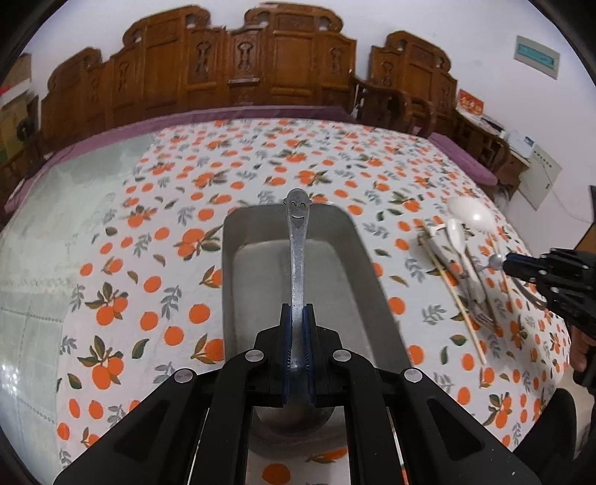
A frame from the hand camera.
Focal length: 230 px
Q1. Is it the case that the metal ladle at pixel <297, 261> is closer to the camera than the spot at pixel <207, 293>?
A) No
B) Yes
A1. B)

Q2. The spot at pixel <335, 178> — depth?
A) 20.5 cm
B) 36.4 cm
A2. B)

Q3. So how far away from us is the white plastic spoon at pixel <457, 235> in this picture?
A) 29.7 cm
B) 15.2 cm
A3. A)

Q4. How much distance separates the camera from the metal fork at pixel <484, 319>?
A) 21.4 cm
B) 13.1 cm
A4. A)

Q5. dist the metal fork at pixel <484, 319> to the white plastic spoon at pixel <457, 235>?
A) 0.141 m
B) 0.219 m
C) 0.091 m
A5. A)

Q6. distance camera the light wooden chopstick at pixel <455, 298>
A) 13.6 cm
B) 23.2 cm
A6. B)

